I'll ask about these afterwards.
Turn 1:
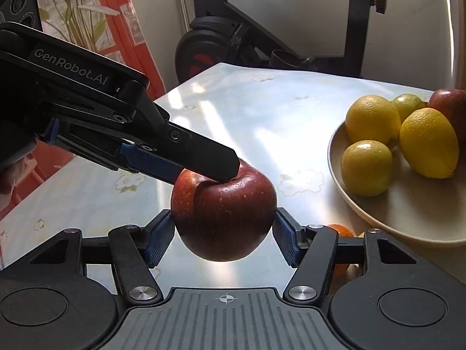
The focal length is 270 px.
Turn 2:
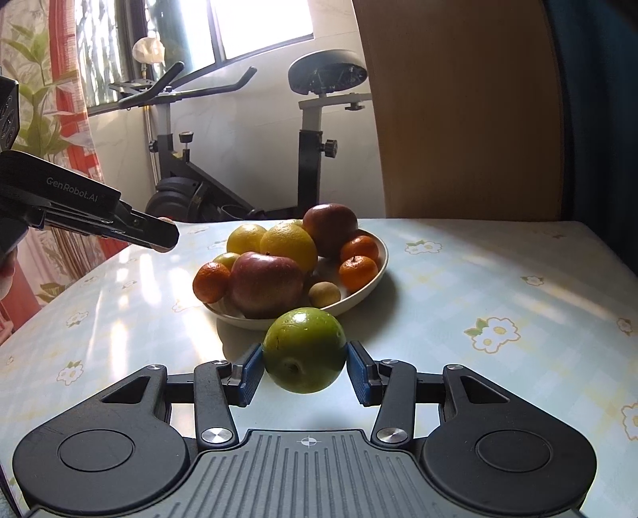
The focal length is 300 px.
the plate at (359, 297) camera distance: 24.6 cm
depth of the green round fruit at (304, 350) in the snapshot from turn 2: 12.7 cm
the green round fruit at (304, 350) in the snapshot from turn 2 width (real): 3.8 cm
